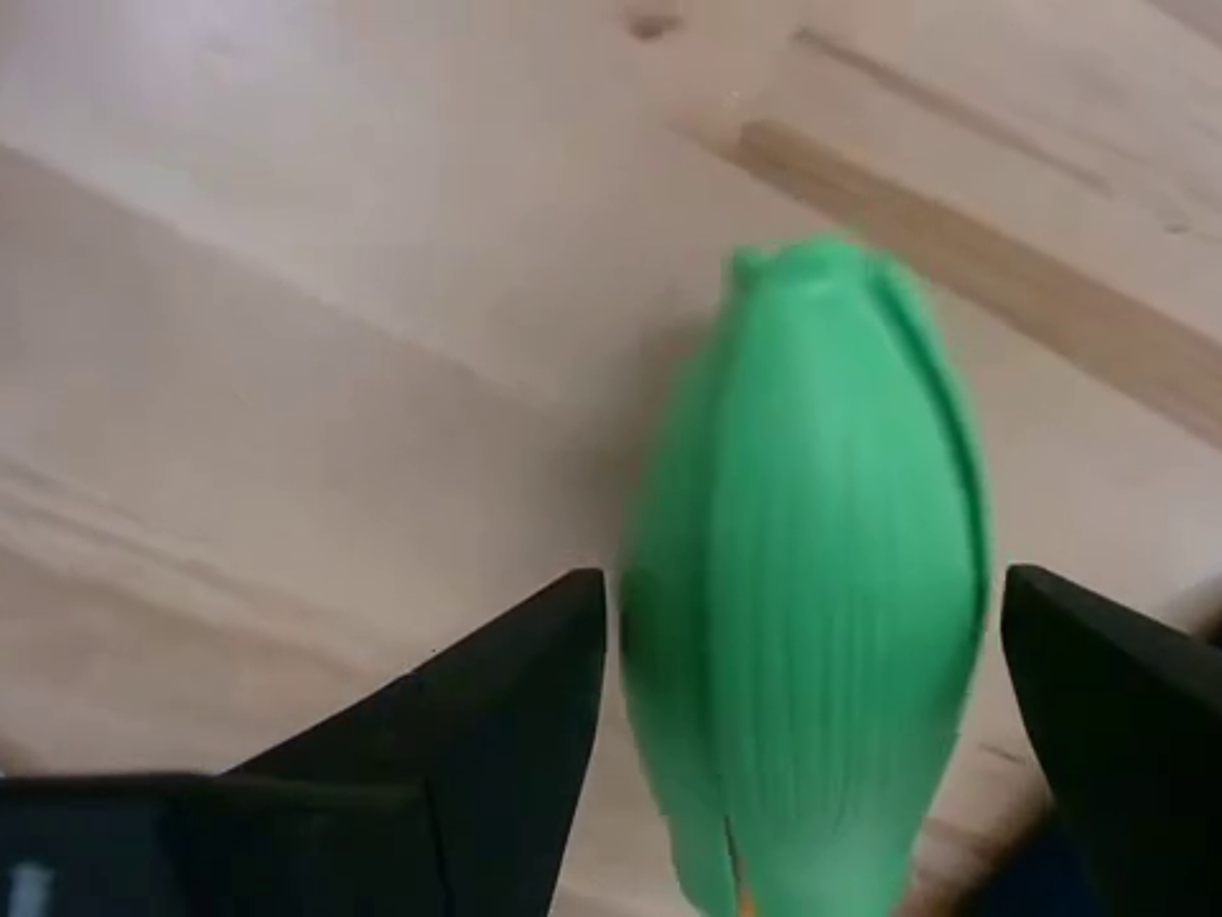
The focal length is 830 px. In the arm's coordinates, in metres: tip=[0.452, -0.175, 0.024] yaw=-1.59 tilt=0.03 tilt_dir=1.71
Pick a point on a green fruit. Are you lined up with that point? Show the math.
Green fruit: at (803, 561)
Where the gripper would land: (815, 601)
Error right in the picture: about -0.002 m
Error up in the picture: about 0.013 m
Picture right, in the arm's axes = (cos(yaw), sin(yaw)) = (cos(-1.59), sin(-1.59)) = (-0.019, -1.000)
Picture up, in the arm's axes = (-sin(yaw), cos(yaw)) = (1.000, -0.019)
Move = error right * picture right + error up * picture up = -0.002 * (-0.019, -1.000) + 0.013 * (1.000, -0.019) = (0.013, 0.002) m
Goal = tip + move = (0.452, -0.175) + (0.013, 0.002) = (0.465, -0.173) m
Length of the move = sqrt(0.013^2 + 0.002^2) = 0.013 m
Lined up (within 0.02 m)? 0.013 < 0.02, so yes
